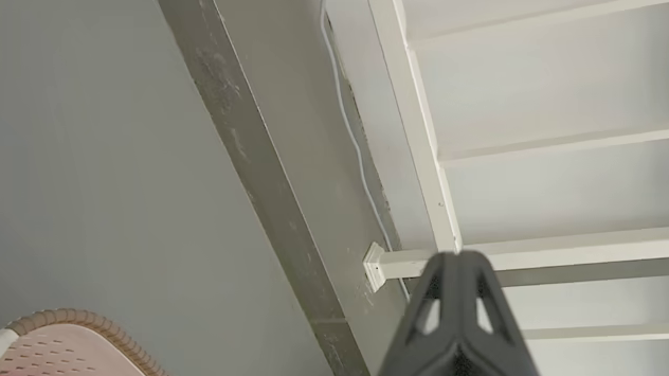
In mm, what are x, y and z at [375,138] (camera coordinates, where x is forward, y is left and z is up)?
(1084, -85, 102)

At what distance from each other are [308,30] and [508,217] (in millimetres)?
547

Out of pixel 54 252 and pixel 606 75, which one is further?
pixel 606 75

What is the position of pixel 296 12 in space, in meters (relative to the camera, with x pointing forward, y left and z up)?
(0.859, 0.054, 0.272)

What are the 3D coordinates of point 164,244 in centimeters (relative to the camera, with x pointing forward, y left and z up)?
(65.0, 19.5, -6.7)

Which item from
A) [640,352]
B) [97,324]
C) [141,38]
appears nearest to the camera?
[97,324]

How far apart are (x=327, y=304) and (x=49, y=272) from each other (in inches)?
17.00

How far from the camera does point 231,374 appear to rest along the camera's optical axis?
70.6 cm

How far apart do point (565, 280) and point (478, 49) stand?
0.516 meters

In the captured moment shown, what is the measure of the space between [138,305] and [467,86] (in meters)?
0.685

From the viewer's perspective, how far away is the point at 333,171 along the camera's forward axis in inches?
35.38

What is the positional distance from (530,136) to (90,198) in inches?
29.81

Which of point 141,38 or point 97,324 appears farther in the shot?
point 141,38

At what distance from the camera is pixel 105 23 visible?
630 mm

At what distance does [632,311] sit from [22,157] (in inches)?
42.82

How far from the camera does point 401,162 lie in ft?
3.571

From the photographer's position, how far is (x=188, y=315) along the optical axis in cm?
66.2

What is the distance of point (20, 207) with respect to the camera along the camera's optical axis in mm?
513

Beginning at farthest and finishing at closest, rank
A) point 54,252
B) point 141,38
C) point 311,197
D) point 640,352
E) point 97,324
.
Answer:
point 640,352, point 311,197, point 141,38, point 54,252, point 97,324

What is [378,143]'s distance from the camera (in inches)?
42.77

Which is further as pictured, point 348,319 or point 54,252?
point 348,319

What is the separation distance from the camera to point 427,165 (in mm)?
817

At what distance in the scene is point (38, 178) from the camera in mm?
533
